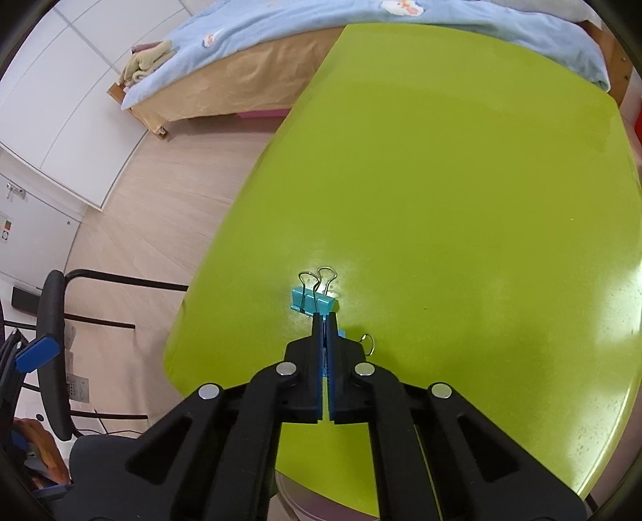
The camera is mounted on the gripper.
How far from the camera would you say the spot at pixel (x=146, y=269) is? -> Approx. 0.827 meters.
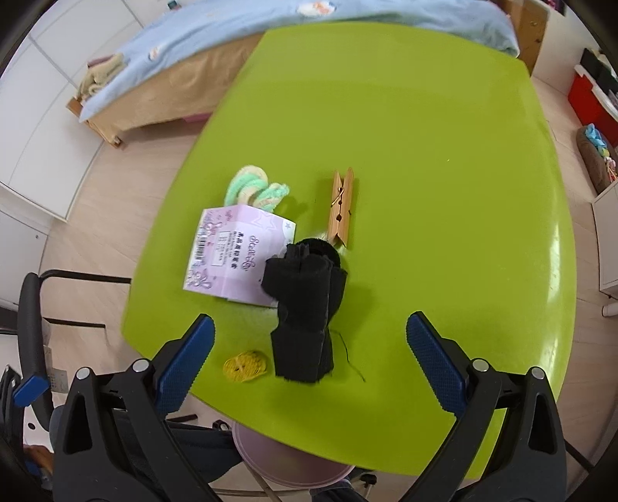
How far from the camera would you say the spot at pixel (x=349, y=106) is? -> Approx. 0.203 meters.
